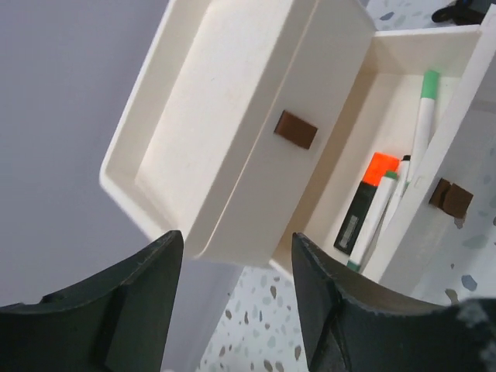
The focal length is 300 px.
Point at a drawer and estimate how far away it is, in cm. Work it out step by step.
Pixel: (197, 163)
Opposite edges: (126, 106), (477, 153)
Span in pixels = √((477 − 126)² + (153 − 106)²) = 354 px
Real span ≈ 34.9 cm
Distance from the camera = focal length × real span / span in pixels = 300 × 34.9 / 354 = 29.6 cm
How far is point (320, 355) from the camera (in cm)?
8.8
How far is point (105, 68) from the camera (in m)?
0.35
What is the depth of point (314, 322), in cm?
9.5
